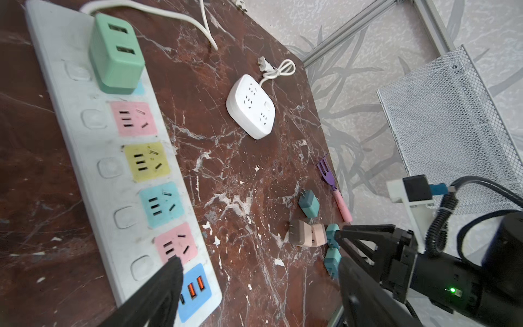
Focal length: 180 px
Suppose a detector swapped the horizontal pixel positions of the teal charger at (307, 202) and the green adapter at (115, 52), with x growing rightward. Would the x-value it gives the green adapter at (115, 52) be too large or too small? too large
To drag the green adapter at (115, 52) toward the middle of the image, which side of it do you hold, right or left? right
In a camera frame with z pointing forward, is the z-offset from the teal charger at (307, 202) to the green adapter at (115, 52) negative or positive? negative
